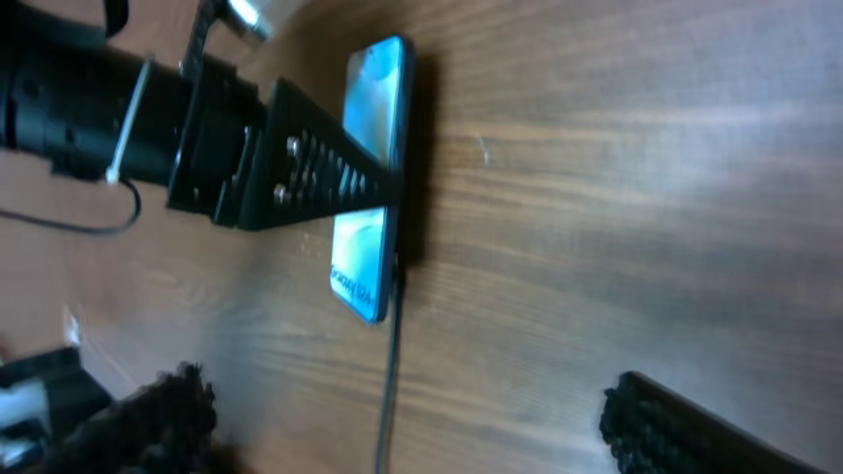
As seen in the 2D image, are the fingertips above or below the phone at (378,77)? In the 2D image, the fingertips are below the phone at (378,77).
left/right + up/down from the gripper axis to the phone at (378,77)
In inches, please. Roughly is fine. You'd move 1 in left and 2 in up.
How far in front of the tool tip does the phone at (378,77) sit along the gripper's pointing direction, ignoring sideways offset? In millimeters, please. About 177 mm, forward only.
